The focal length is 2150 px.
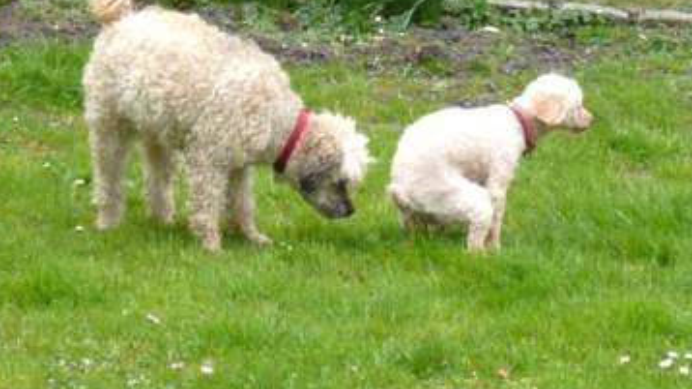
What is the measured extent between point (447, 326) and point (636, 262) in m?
1.09

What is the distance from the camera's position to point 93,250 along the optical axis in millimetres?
7898

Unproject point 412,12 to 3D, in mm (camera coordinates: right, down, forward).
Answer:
(348, -950, 11215)

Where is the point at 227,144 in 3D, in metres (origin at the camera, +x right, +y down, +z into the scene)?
(-0.43, -0.18, 7.81)

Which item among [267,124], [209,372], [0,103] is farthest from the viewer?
[0,103]

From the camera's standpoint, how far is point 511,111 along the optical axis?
8.06 m

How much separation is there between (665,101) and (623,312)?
3.13 meters

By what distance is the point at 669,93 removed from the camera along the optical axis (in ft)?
33.5

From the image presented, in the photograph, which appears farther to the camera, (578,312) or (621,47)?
(621,47)

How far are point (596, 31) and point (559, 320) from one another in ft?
15.2

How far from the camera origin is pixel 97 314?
7.15 m

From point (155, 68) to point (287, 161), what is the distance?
1.98 ft

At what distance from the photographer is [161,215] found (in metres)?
8.38

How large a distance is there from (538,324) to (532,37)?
14.4 feet

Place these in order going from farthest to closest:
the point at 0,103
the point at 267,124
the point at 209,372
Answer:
the point at 0,103, the point at 267,124, the point at 209,372

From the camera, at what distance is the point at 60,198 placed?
855 cm

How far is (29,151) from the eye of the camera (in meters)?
9.22

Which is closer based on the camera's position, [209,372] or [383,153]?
[209,372]

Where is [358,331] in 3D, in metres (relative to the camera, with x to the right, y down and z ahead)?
(0.04, 0.44, 6.98)

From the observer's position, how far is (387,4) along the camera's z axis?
11.3 metres

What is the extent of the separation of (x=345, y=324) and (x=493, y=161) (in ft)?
3.66

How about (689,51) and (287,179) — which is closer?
(287,179)

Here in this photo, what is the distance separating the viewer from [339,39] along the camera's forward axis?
434 inches
